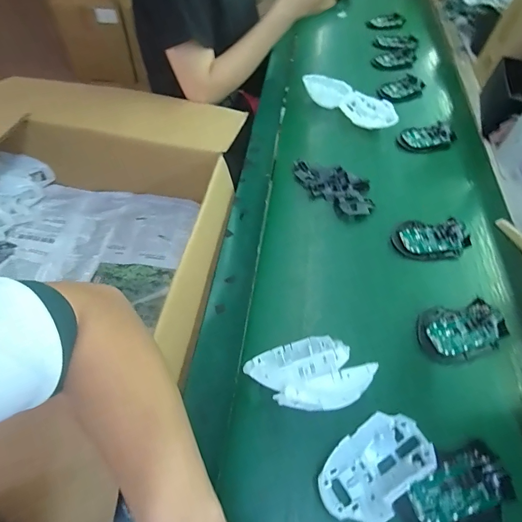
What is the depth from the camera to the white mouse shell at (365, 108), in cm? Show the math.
Edge pixels: (340, 103), (398, 121)
Real span parallel to the image plane: about 12.2 cm
Span in pixels = sqrt((398 - 340)^2 + (121 - 103)^2) = 61 px
Focal length: about 360 px
Distance from the camera = focal length * real span / span in pixels = 360 * 12.2 / 61 = 72.0 cm
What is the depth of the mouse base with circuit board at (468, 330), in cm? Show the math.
Edge pixels: (418, 342), (505, 321)
Real span parallel to the image plane: about 11.4 cm
Span in pixels = sqrt((505 - 418)^2 + (342 - 321)^2) = 89 px
Distance from the camera = focal length * real span / span in pixels = 360 * 11.4 / 89 = 46.1 cm
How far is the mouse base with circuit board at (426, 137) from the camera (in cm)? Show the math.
Edge pixels: (397, 145), (454, 132)
Real span parallel to the image plane: about 11.4 cm
Span in pixels = sqrt((454 - 397)^2 + (145 - 132)^2) = 58 px
Distance from the camera = focal length * real span / span in pixels = 360 * 11.4 / 58 = 70.8 cm
